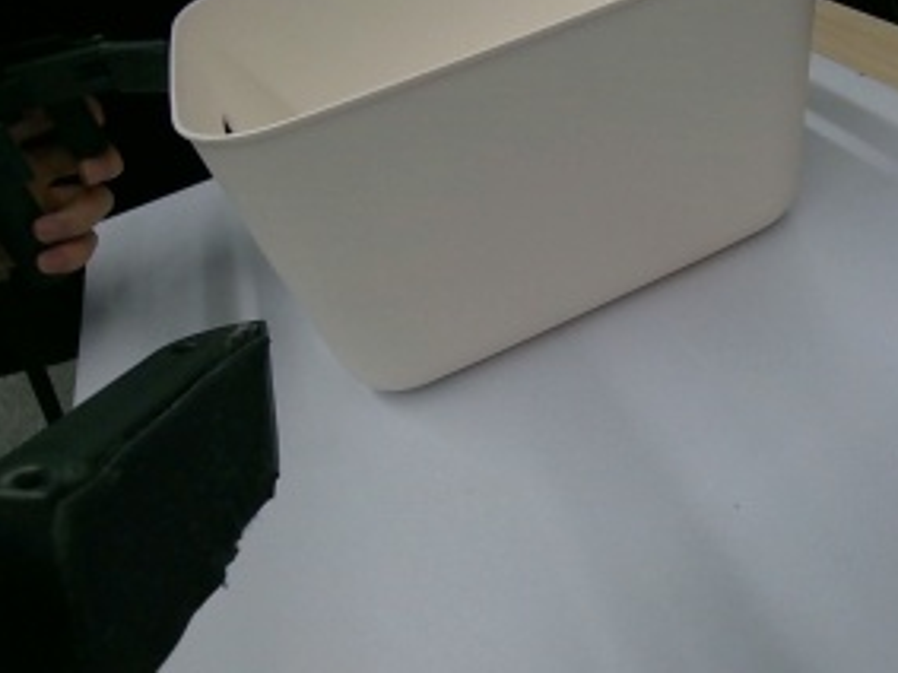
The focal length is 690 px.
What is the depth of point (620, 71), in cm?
24.6
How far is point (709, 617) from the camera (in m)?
0.223
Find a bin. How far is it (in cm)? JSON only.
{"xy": [490, 93], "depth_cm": 23.1}
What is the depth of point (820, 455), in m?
0.255
